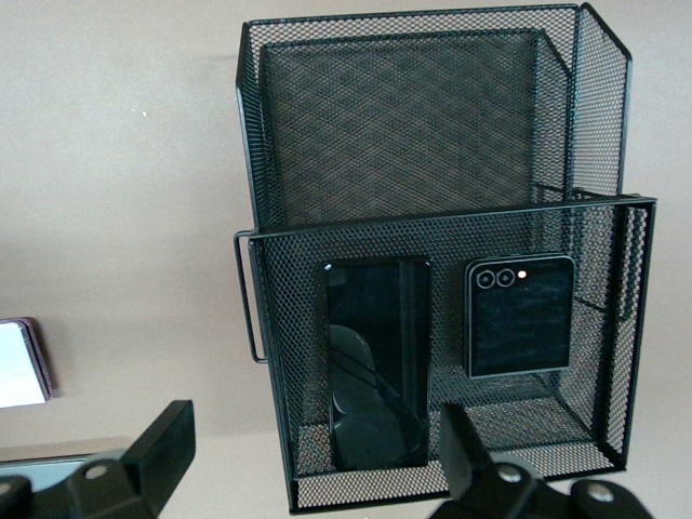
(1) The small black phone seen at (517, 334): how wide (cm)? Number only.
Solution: 7.2
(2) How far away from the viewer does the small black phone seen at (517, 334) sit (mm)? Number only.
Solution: 279
